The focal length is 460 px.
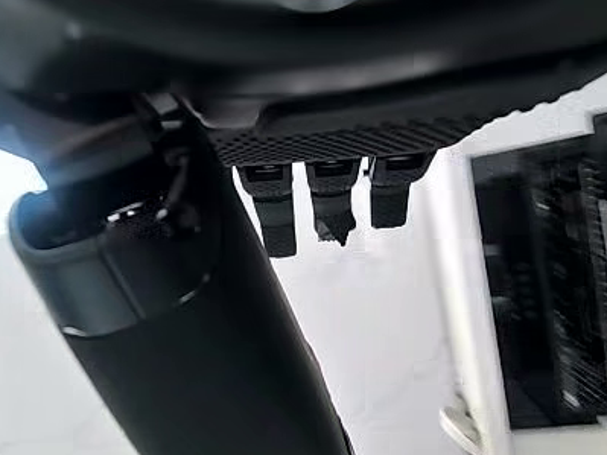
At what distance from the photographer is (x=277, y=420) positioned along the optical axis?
0.071 m

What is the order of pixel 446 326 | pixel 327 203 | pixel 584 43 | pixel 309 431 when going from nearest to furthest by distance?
pixel 584 43
pixel 309 431
pixel 327 203
pixel 446 326

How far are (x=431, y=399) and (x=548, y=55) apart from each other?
1.048 m

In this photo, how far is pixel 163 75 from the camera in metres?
0.051

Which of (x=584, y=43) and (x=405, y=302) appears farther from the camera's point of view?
(x=405, y=302)

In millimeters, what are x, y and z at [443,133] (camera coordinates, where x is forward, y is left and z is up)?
(79, -23, 15)

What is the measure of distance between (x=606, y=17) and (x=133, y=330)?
0.217 ft

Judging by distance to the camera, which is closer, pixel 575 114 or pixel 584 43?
pixel 584 43

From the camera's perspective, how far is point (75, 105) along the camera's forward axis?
54 millimetres

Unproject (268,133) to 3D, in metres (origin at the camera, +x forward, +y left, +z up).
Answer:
(0.062, 0.005, 0.012)

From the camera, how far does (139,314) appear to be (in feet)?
0.194

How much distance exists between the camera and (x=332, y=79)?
5.3 centimetres

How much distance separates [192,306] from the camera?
0.061 meters

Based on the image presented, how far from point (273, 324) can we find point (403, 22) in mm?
43

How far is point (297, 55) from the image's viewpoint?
0.166 feet

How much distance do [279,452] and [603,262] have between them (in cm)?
77.6

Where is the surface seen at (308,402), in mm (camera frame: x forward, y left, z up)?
(75, -1, -30)

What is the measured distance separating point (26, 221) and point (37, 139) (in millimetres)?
11

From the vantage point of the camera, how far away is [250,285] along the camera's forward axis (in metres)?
0.066

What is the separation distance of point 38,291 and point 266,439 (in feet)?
0.137

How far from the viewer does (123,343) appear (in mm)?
61

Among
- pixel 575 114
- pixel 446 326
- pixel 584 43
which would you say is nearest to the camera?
pixel 584 43

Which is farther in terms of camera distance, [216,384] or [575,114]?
[575,114]
